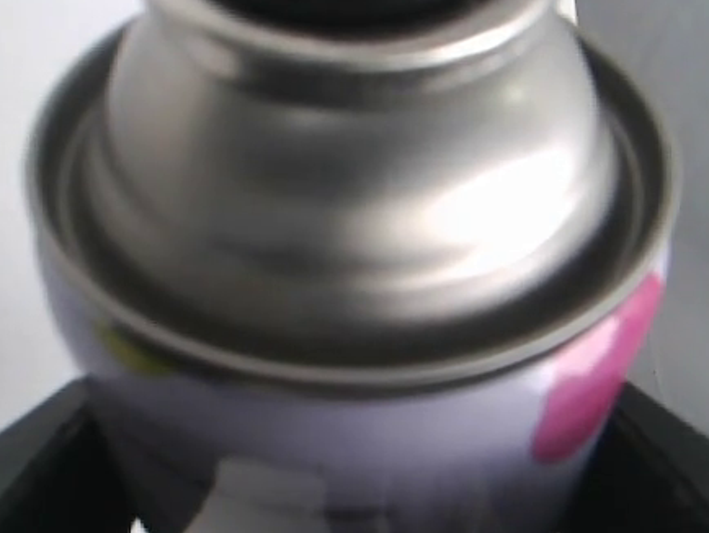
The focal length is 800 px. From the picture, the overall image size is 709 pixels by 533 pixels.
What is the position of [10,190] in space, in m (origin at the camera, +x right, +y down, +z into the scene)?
(-0.089, -0.020, 0.207)

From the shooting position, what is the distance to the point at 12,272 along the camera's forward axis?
0.21 m

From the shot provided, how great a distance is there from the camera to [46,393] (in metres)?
0.22

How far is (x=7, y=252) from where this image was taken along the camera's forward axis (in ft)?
0.68

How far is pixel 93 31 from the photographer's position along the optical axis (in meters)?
0.22

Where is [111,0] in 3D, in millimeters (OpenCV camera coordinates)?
(-69, -76, 226)

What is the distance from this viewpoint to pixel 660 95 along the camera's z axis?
2.353 ft

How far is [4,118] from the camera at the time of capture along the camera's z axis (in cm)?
20.4

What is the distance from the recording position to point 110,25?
0.23 m

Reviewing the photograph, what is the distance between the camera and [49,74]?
21.3 centimetres

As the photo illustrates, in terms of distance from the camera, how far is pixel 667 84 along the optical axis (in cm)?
70.9
